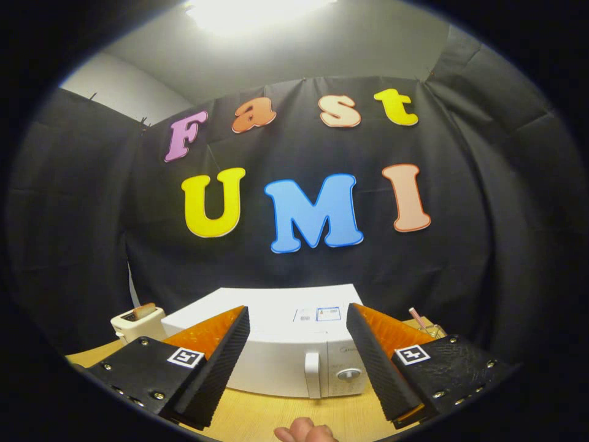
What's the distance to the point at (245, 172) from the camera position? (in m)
around 0.773 m
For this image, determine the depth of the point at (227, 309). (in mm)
around 382 mm
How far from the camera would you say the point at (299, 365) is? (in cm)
around 23.6 cm
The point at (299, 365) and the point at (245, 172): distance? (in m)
around 0.751 m
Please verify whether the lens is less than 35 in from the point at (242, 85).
nope
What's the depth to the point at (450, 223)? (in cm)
around 57.7 cm
